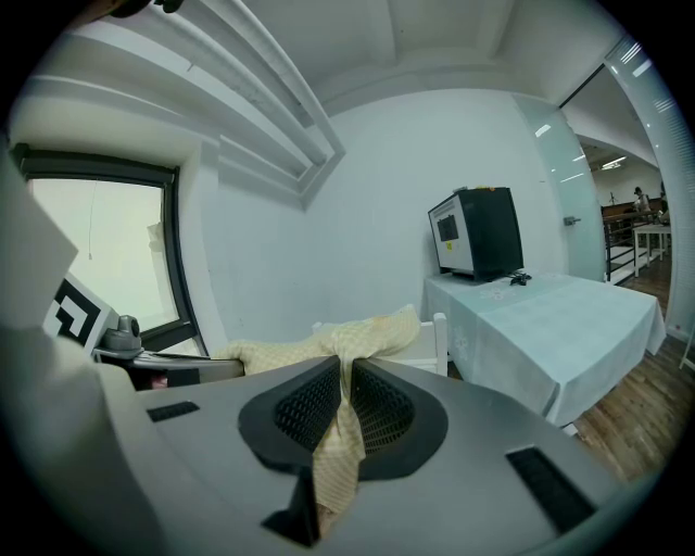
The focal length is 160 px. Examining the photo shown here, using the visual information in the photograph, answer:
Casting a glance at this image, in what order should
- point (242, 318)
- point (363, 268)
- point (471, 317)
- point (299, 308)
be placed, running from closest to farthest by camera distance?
point (471, 317) → point (242, 318) → point (299, 308) → point (363, 268)

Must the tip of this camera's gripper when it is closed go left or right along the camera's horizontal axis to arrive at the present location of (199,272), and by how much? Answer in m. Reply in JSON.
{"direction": "left", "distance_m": 0.644}

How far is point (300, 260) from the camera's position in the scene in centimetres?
134.7

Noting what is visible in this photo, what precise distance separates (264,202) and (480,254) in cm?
138.5

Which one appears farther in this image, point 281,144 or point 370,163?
point 370,163

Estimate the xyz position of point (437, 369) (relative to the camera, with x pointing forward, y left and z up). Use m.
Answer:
(0.358, -0.228, -0.239)

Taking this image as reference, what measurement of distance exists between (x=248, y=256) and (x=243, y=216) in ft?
0.843

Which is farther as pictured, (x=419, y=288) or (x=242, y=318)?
(x=419, y=288)

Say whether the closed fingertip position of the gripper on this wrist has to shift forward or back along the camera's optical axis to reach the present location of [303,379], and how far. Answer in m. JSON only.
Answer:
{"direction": "back", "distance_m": 0.037}

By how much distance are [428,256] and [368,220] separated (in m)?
0.586

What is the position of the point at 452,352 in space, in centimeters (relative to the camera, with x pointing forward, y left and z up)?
(73.0, -54.5, -39.6)

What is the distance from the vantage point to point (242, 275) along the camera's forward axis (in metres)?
0.792

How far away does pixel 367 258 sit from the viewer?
141.6 cm

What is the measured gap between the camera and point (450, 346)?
76.4cm

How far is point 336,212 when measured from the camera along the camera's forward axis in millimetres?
1444

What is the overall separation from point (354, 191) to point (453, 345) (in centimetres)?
137.7

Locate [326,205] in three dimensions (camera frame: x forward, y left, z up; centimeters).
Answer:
(146.1, 20.5, 66.8)

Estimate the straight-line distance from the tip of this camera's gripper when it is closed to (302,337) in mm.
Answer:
1163

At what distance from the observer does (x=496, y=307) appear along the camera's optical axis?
0.448m

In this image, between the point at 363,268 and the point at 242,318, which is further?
the point at 363,268

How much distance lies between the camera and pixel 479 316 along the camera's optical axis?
445 mm

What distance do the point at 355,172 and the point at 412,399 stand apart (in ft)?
5.341

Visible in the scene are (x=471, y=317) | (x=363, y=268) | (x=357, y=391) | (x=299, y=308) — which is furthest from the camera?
(x=363, y=268)

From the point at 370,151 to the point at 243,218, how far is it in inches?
47.93

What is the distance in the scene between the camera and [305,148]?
115.5cm

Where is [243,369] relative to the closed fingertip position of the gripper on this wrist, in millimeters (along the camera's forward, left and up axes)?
(31, 100, -42)

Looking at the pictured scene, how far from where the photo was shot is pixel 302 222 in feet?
4.915
